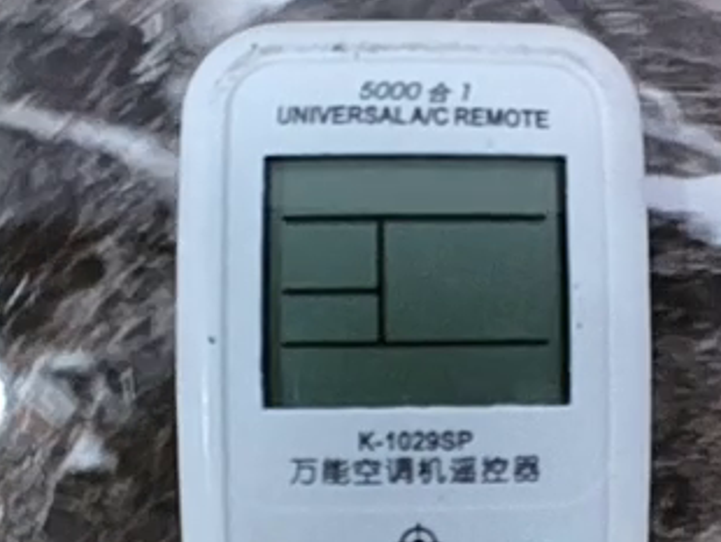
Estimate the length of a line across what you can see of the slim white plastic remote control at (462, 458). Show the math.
Actual span ≈ 4.6 cm
Edge pixels: (180, 458), (647, 458)
Span in pixels = 647 − 180 = 467 px
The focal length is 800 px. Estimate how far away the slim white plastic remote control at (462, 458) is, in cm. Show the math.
Depth = focal length × actual span / span in pixels = 800 × 4.6 / 467 = 7.9 cm
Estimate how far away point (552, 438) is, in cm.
7.5
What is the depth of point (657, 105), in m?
0.102
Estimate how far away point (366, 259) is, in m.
0.074
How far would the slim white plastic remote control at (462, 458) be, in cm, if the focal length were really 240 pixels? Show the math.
Depth = focal length × actual span / span in pixels = 240 × 4.6 / 467 = 2.4 cm
